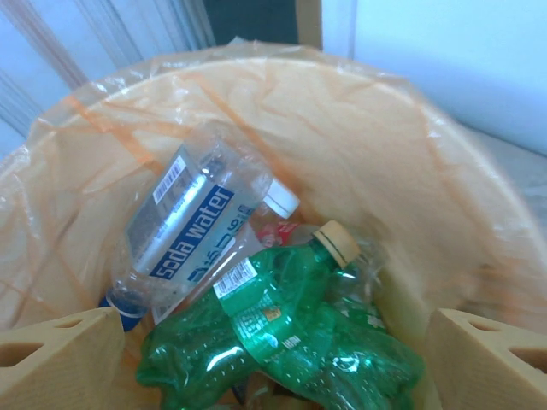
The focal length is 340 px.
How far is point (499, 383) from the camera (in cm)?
6.5
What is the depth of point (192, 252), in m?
0.220
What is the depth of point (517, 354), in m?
0.069
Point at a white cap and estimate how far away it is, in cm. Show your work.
Position in the image: (279, 198)
Edge pixels: (271, 209), (288, 189)
Size in pixels = √((288 - 271)² + (209 - 189)²) = 26 px
Physical size ≈ 1.9 cm
Distance from the camera = focal length × physical size / size in pixels = 340 × 1.9 / 26 = 24.8 cm
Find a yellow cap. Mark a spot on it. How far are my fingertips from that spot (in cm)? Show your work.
Where the fingertips would meet: at (273, 324), depth ≈ 9.4 cm
Yellow cap: at (333, 235), depth ≈ 21.9 cm
Ahead = object depth - fingertip depth = 21.9 - 9.4 = 12.5 cm
Right of the fingertips ≈ 4.0 cm
Down from the fingertips ≈ -1.3 cm
Straight-line distance = √(ahead² + right² + down²) = √(12.5² + 4.0² + (-1.3)²) = 13.2 cm
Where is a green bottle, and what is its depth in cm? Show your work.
Position in the image: (257, 313)
Edge pixels: (159, 386), (353, 240)
Size in pixels = √((353 - 159)² + (386 - 240)²) = 243 px
Physical size ≈ 14.9 cm
Distance from the camera = focal length × physical size / size in pixels = 340 × 14.9 / 243 = 20.8 cm
